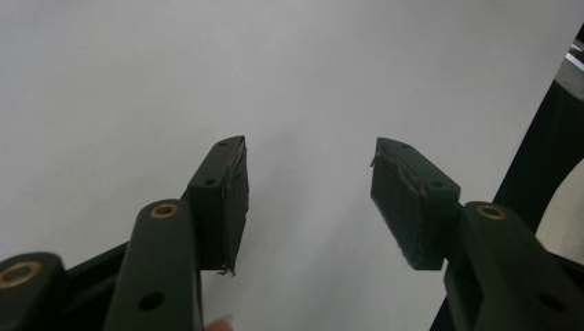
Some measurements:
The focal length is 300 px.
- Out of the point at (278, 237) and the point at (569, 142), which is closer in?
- the point at (278, 237)
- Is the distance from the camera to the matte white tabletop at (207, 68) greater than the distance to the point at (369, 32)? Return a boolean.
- false
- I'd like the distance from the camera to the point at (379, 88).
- 181 millimetres
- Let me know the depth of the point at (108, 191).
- 128 millimetres
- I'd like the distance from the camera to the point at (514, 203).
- 179 millimetres
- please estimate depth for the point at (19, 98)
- 132 millimetres
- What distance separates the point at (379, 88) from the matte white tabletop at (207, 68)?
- 101 millimetres
